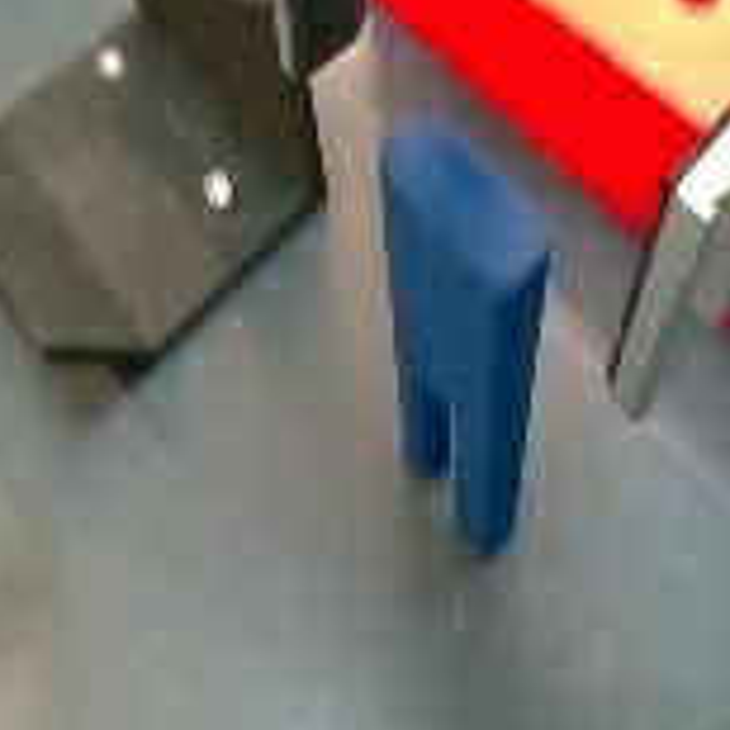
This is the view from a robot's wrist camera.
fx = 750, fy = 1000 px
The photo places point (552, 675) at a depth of 0.202m.
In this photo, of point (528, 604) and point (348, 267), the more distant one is point (348, 267).
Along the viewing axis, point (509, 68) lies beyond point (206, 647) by 0.054m.
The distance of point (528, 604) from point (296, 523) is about 0.071m.
